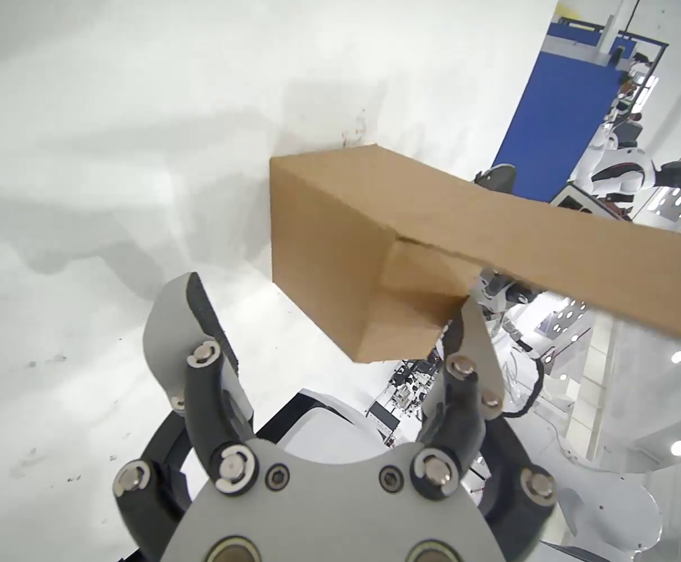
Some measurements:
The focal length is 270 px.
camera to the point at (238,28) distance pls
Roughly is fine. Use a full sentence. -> In camera coordinates, the point at (238,28) has a depth of 9 centimetres.
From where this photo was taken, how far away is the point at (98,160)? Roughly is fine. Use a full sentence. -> From the lens, the point at (98,160) is about 8 centimetres away.
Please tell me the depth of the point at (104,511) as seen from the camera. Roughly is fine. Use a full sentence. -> The depth of the point at (104,511) is 16 centimetres.
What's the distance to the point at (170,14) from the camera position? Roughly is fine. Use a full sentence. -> In this image, the depth of the point at (170,14) is roughly 7 centimetres.
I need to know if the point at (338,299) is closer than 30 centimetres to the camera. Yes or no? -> Yes.
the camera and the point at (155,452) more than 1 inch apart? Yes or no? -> Yes.
